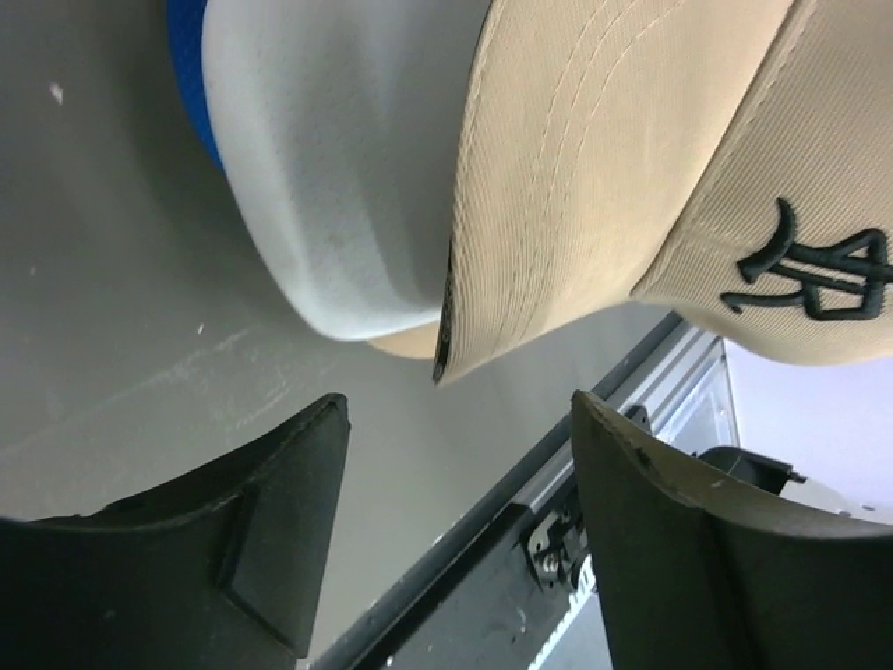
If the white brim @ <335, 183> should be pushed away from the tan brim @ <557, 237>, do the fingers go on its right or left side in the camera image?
right
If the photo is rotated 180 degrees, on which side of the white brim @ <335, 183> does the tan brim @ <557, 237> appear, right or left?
left
